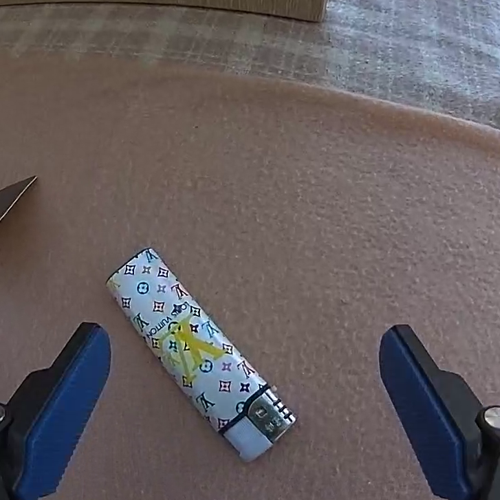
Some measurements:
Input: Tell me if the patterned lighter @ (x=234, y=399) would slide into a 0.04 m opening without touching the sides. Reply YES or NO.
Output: YES
